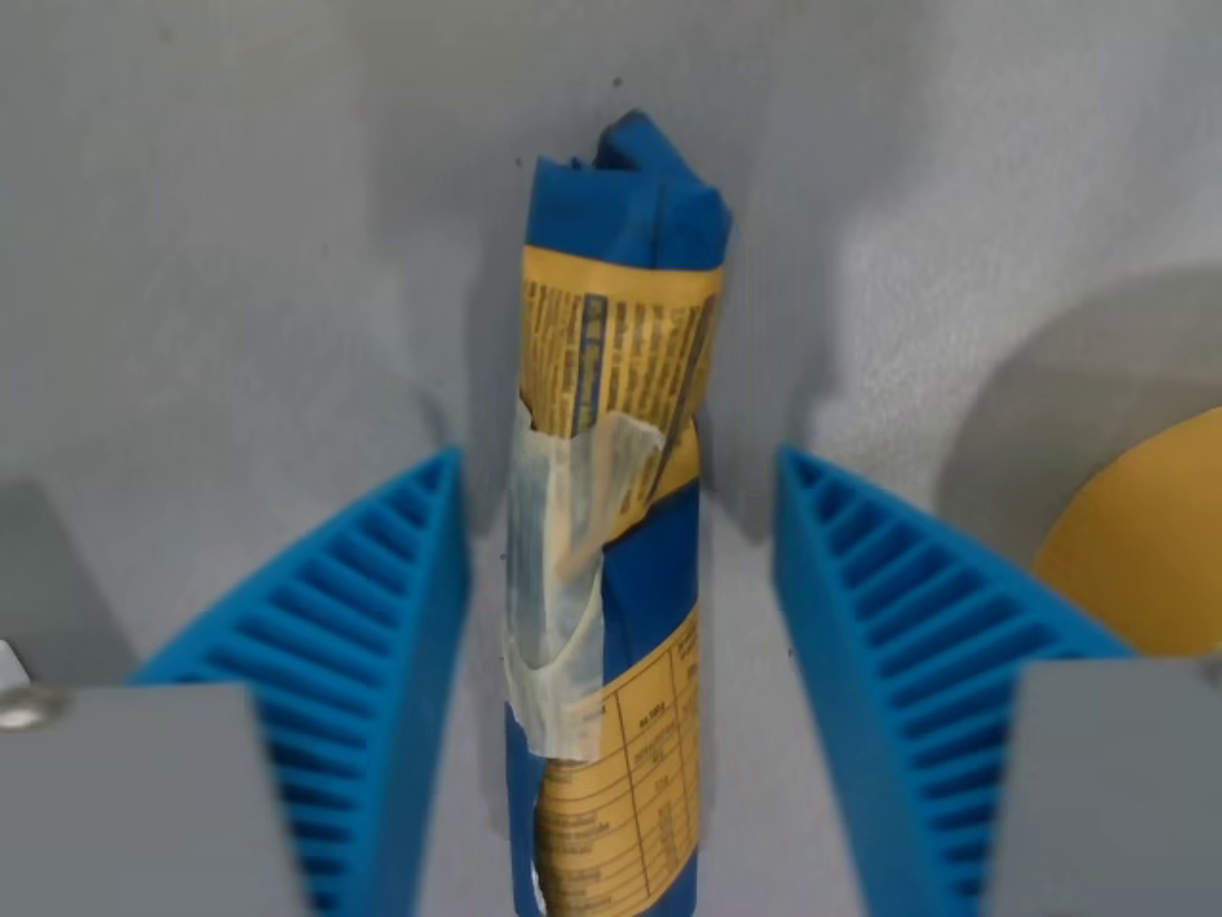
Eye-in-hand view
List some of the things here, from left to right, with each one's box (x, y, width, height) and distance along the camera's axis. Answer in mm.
- white metal object: [0, 640, 31, 52], 213 mm
- blue yellow folded wrapper: [506, 113, 225, 804], 153 mm
- yellow round object: [1033, 409, 189, 246], 187 mm

